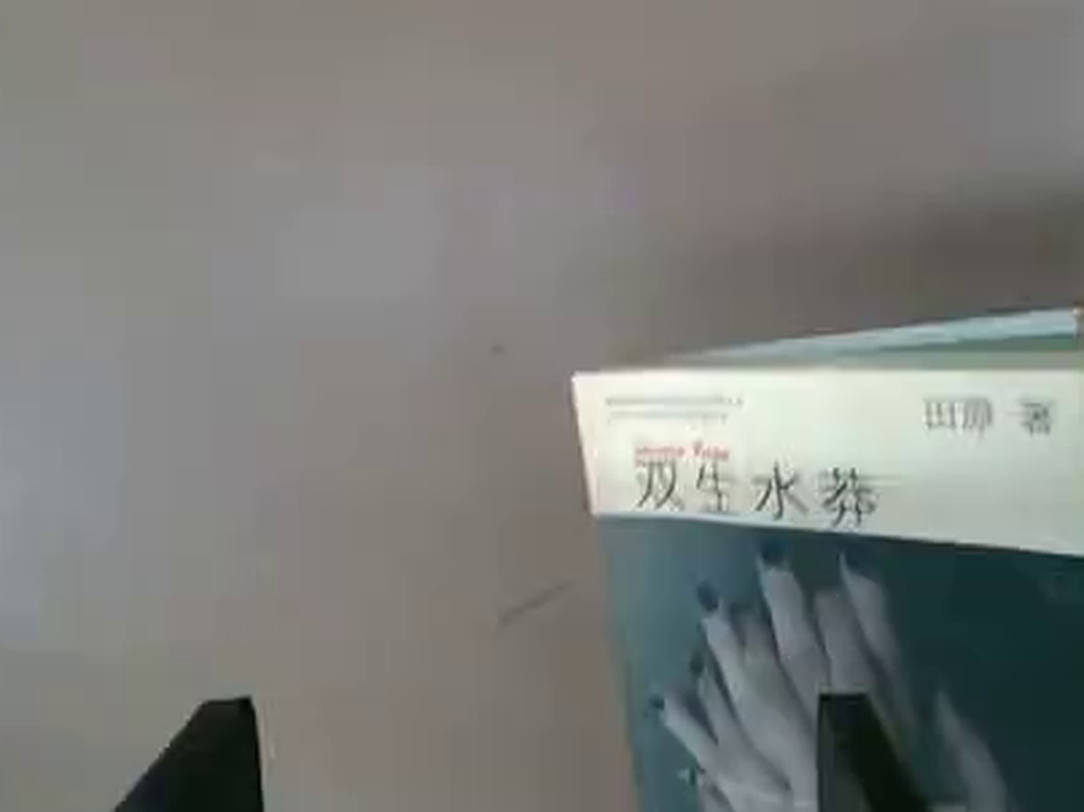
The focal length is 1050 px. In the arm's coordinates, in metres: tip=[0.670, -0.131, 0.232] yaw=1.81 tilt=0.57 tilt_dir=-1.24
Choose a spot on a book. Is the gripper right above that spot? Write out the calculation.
Book: pixel (883, 512)
Spot straight below the gripper: (892, 452)
Offset right in the image ≈ -0.003 m
Offset up in the image ≈ -0.019 m
Image right, in the arm's axes = (cos(yaw), sin(yaw)) = (cos(1.81), sin(1.81)) = (-0.237, 0.972)
Image up, in the arm's axes = (-sin(yaw), cos(yaw)) = (-0.972, -0.237)
Move = offset right · image right + offset up · image up = -0.003 · (-0.237, 0.972) + (-0.019) · (-0.972, -0.237) = (0.019, 0.002) m
Goal = tip + move = (0.670, -0.131) + (0.019, 0.002) = (0.689, -0.129) m
Length of the move = √(0.019² + 0.002²) = 0.019 m
Lined up (within 0.02 m)? 0.019 < 0.02, so yes
